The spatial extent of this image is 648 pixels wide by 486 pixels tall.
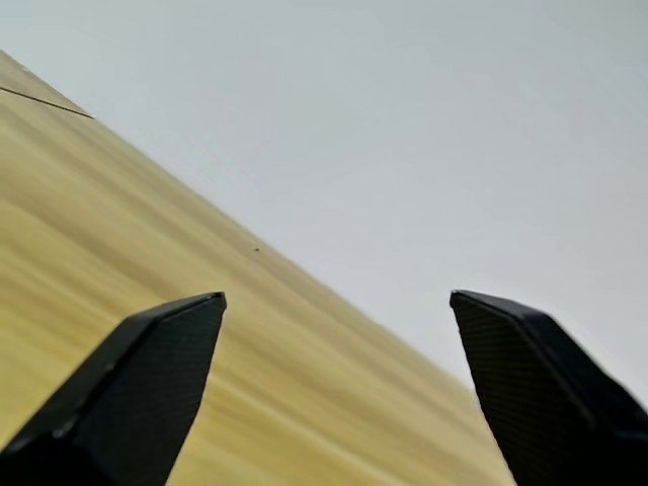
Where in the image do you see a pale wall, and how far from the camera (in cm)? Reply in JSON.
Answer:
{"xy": [425, 122], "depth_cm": 44.9}

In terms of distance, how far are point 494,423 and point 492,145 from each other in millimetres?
488

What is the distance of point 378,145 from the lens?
45.8cm

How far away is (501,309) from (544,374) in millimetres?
17

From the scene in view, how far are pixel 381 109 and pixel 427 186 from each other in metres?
0.134

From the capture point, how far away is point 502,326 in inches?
2.73

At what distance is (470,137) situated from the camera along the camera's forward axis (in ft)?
1.499

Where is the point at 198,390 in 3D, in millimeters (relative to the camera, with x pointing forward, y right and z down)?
(85, -36, 35)

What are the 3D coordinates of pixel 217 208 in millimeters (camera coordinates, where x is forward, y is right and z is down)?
(487, -176, -88)

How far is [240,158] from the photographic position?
0.460 m

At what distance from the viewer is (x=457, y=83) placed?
43.2 cm

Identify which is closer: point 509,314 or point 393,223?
point 509,314

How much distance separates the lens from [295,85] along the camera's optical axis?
1.399 feet

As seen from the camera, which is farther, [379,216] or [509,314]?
[379,216]

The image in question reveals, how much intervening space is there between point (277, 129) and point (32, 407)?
1.340ft

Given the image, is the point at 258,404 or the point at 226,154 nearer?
the point at 258,404

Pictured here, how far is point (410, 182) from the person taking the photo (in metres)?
0.478

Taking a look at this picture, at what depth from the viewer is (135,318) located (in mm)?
68
